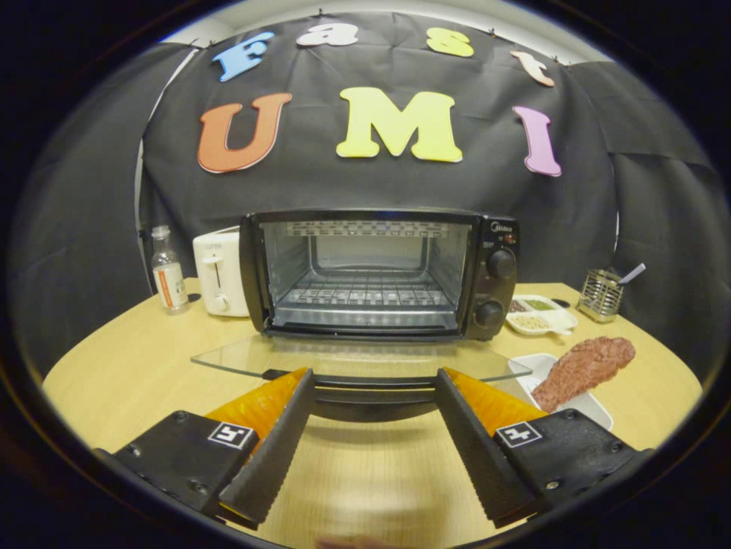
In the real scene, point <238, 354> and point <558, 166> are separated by 1.038m, point to point.
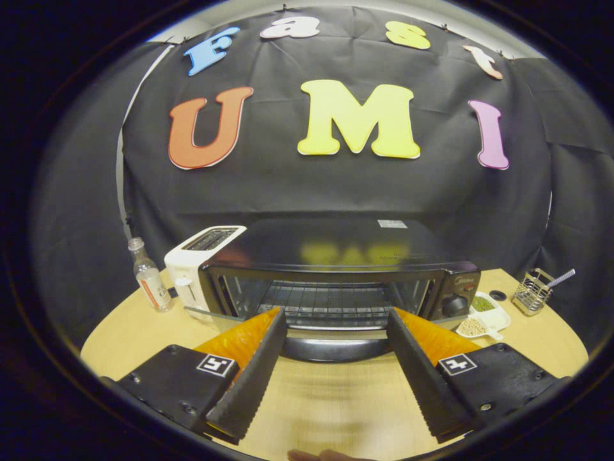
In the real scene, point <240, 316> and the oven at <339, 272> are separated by 0.177m, point to point.
